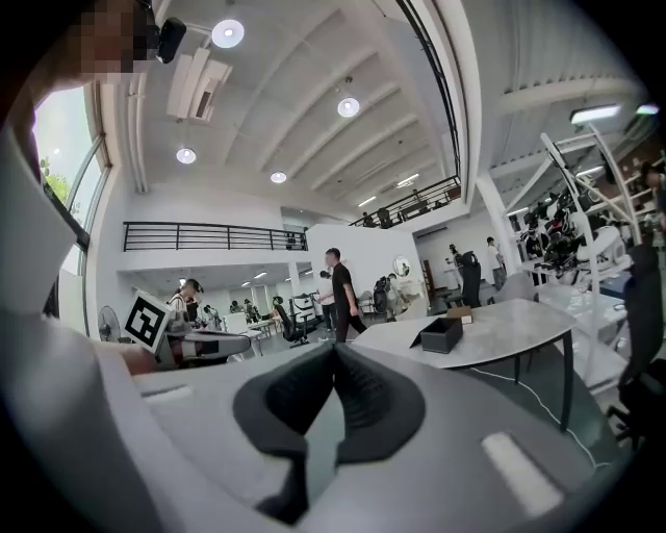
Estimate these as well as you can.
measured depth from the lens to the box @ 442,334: 0.55 m
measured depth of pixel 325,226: 5.66 m
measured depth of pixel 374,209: 8.91 m
